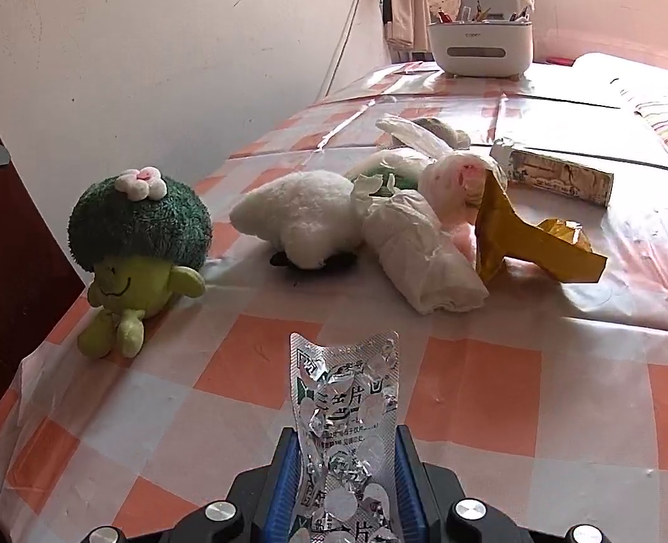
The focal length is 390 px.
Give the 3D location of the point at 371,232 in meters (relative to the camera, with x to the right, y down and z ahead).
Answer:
(0.021, -0.022, 0.219)

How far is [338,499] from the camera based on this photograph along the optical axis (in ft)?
0.344

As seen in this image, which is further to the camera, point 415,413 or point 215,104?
point 215,104

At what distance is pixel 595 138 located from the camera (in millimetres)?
364

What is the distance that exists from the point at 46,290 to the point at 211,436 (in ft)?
0.989

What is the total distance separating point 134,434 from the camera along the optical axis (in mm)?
176

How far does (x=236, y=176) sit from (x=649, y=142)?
509mm

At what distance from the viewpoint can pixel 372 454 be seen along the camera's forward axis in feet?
0.367

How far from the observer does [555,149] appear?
0.347m

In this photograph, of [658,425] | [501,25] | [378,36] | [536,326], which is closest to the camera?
[658,425]

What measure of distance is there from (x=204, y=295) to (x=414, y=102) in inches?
18.15

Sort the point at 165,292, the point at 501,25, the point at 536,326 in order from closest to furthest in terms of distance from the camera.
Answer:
the point at 536,326 < the point at 165,292 < the point at 501,25

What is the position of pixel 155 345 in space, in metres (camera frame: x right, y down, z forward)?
(-0.115, 0.044, 0.230)

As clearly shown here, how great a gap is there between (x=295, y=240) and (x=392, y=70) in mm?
786

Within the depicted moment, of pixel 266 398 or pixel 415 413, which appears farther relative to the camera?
pixel 266 398

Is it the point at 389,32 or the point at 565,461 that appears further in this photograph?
the point at 389,32

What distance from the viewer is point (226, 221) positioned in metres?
0.351

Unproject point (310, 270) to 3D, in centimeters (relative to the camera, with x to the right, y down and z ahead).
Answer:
(-1.5, -0.1, 25.3)

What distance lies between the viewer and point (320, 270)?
25.1 centimetres

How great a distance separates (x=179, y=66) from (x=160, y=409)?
26.50 inches

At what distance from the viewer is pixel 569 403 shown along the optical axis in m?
0.137

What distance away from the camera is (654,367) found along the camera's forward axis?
0.136 meters

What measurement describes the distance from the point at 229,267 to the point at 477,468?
8.56 inches
